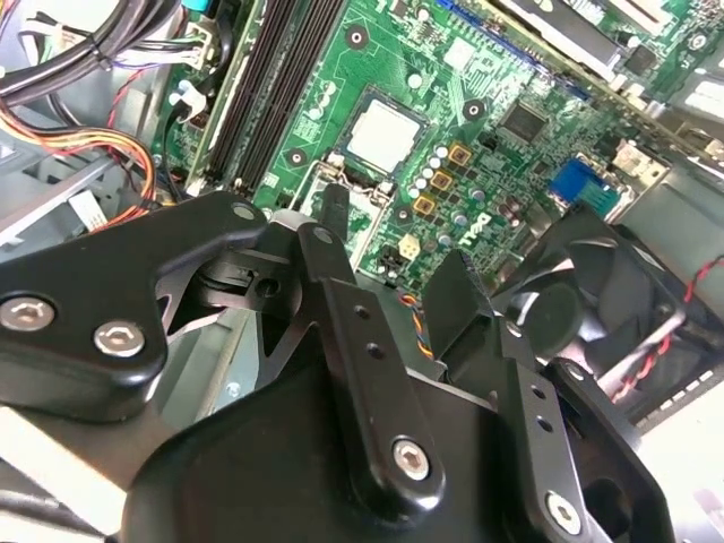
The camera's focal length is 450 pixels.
is pixel <171, 134> further away than 100 mm from cam
Yes
Let me check the distance from pixel <198, 249> to pixel <120, 479>.
44 mm
For my depth test, please say which of pixel <216, 85> and pixel <583, 324> is the farther object.
Pixel <216, 85>
Depth-wise, which is further back, pixel <209, 50> or pixel <152, 302>?
Pixel <209, 50>
Estimate the camera's range to pixel <120, 479>.
57 mm
What depth does the camera see pixel <198, 249> at?
88 mm
